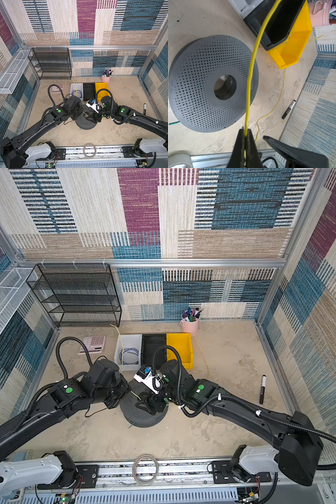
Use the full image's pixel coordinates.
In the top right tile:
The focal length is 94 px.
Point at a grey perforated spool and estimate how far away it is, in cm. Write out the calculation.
Position in the image: (198, 81)
Opposite edges: (202, 132), (213, 35)
Span in the image = sqrt((213 - 202)**2 + (132 - 35)**2) = 98 px
Actual span ~ 18.2 cm
Depth = focal length * actual span / span in the image = 94 * 18.2 / 98 = 17.5 cm
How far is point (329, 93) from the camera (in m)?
0.613
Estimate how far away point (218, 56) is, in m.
0.179
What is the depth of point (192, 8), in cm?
19.1
